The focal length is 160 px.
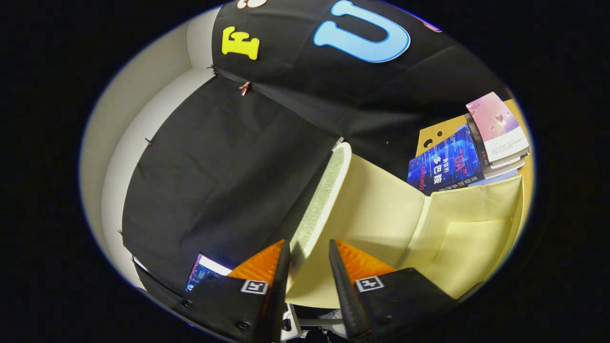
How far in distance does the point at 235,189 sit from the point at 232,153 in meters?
0.23

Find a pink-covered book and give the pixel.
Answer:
(498, 126)

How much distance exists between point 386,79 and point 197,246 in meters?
1.31

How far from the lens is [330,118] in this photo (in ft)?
2.67

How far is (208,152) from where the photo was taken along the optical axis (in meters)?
0.77

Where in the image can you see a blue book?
(445, 164)

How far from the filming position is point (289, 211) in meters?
0.77

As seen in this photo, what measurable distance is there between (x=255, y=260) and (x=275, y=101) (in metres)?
1.02

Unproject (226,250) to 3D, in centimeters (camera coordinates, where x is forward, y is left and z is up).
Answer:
(68.4, 45.4, -45.8)

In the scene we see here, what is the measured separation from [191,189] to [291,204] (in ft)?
1.94

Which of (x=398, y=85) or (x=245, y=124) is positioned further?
(x=245, y=124)

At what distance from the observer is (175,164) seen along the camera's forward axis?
702 mm

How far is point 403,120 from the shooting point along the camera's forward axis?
0.59 metres

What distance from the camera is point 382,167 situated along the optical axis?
2.730ft

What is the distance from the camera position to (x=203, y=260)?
54.0cm

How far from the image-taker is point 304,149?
0.85 meters

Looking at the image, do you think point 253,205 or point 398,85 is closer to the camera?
point 398,85

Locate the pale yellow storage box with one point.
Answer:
(472,237)

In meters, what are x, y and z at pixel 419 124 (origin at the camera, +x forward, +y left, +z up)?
(0.555, -0.514, 0.286)

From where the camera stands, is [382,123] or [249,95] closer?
[382,123]

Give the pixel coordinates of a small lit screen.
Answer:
[205, 272]
